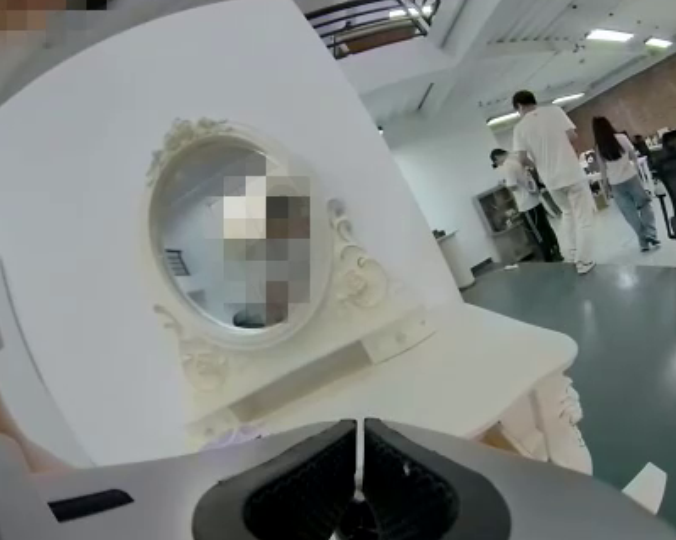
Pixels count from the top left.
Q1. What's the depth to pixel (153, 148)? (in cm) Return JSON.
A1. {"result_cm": 65.6}

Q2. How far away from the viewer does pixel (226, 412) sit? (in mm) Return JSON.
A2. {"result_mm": 578}

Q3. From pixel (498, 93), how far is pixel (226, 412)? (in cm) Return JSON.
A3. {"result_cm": 543.4}

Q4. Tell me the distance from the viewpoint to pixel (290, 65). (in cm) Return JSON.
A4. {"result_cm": 69.9}

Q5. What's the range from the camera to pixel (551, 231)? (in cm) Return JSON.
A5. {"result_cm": 277.6}

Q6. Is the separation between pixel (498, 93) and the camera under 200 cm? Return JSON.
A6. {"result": false}

